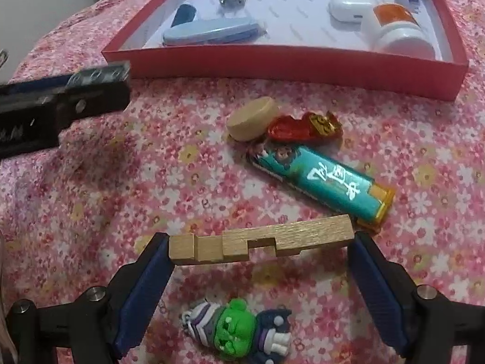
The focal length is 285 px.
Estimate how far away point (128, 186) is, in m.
0.166
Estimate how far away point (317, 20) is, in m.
0.219
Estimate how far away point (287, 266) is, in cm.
12.5
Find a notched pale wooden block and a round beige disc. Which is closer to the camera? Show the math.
Notched pale wooden block: pixel (263, 244), depth ≈ 11.2 cm
Round beige disc: pixel (252, 125), depth ≈ 14.8 cm
Depths: 11.2 < 14.8
Answer: notched pale wooden block
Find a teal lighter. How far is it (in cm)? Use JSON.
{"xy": [328, 186], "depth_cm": 13.2}
